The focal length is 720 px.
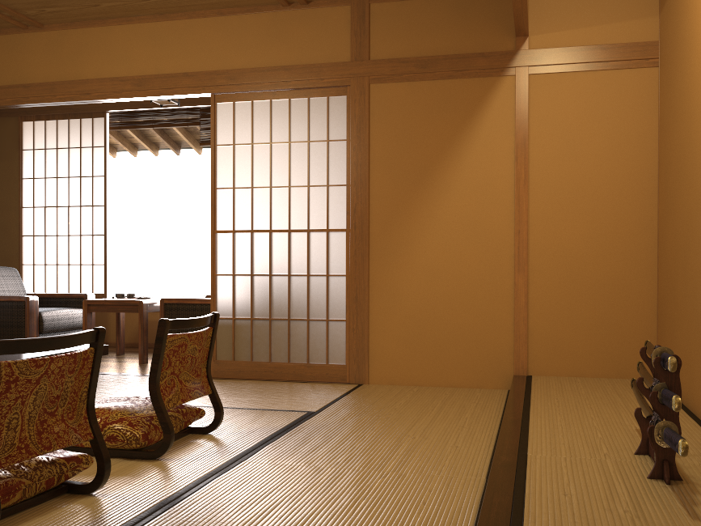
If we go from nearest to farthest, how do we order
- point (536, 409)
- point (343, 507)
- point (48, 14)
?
point (343, 507) → point (536, 409) → point (48, 14)

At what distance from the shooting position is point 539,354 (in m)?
4.35

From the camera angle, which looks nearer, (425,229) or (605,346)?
(605,346)

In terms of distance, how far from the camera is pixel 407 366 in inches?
179

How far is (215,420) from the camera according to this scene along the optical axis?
10.4 feet

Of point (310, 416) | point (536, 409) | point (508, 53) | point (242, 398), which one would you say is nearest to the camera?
point (536, 409)

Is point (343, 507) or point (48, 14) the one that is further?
point (48, 14)

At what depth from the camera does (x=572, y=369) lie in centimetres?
430

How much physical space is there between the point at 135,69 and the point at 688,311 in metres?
3.89

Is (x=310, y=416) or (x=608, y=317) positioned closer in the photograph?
(x=310, y=416)

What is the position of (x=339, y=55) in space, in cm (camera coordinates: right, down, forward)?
(-7, -135, 470)

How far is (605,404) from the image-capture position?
11.2 feet

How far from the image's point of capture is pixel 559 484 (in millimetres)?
2117

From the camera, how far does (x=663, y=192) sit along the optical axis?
158 inches

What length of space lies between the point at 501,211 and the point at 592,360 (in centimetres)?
105

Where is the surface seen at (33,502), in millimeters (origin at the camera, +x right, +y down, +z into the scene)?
(-973, 734, 2213)

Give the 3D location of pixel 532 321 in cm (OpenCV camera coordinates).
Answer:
(112, 36, 436)

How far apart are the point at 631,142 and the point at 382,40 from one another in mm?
1674

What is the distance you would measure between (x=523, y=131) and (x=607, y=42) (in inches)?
27.9

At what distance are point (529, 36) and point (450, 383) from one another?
2.20 m

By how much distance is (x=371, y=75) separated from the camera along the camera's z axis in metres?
4.63

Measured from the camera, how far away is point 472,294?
14.6ft

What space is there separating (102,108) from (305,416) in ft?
15.3
